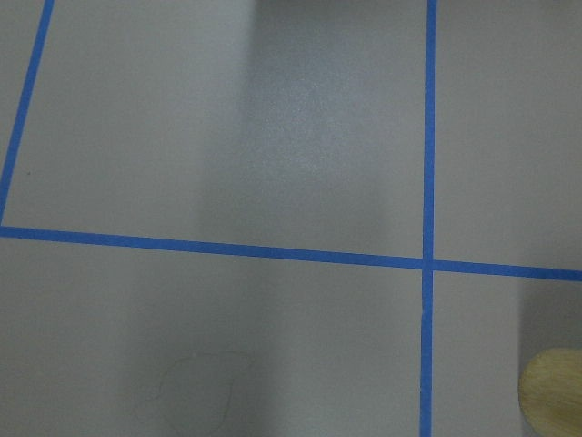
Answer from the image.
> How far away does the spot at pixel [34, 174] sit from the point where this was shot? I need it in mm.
~398 millimeters
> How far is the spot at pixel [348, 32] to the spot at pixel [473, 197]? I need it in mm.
~209 millimeters
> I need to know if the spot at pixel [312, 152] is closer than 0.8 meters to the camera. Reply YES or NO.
YES
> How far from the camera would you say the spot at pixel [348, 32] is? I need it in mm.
~435 millimeters
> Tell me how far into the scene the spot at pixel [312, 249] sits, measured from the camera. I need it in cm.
~38.9 centimeters
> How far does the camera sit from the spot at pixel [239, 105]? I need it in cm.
~41.6 centimeters
